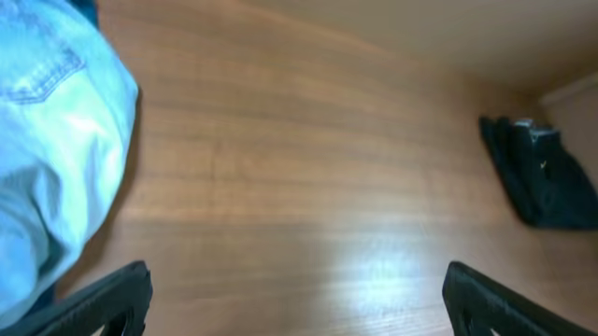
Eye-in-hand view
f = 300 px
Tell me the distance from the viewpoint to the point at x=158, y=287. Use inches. 11.7 in
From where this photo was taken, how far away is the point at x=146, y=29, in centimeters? 41.1 cm
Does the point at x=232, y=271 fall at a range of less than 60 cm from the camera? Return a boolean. true
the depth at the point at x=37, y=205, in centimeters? 24.2 cm
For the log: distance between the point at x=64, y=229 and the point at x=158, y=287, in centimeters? 10.0 cm
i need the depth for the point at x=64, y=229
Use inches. 9.9 in
